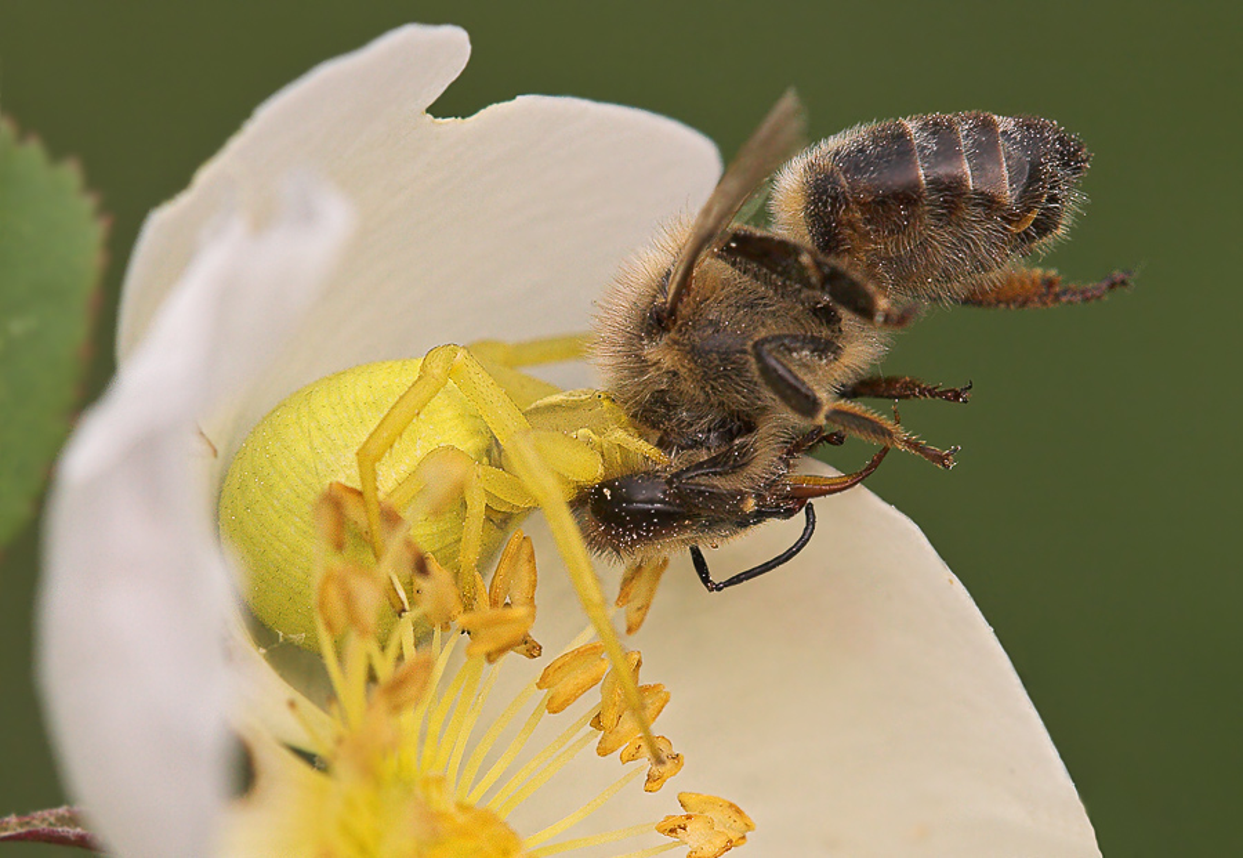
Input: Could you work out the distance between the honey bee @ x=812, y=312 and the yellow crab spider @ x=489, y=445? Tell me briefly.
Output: Around 8 mm, point to point.
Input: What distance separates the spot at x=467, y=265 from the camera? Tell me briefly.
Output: 58 mm or so.
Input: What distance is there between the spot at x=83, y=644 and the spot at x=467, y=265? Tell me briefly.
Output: Approximately 20 mm.
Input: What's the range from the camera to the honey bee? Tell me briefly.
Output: Somewhere near 52 mm.
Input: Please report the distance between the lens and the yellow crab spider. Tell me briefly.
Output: Roughly 54 mm from the viewpoint.
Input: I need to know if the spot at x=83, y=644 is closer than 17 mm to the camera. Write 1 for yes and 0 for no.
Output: 0
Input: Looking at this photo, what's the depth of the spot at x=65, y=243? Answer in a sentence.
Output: The depth is 49 mm.
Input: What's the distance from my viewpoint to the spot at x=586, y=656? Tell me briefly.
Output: Roughly 56 mm.
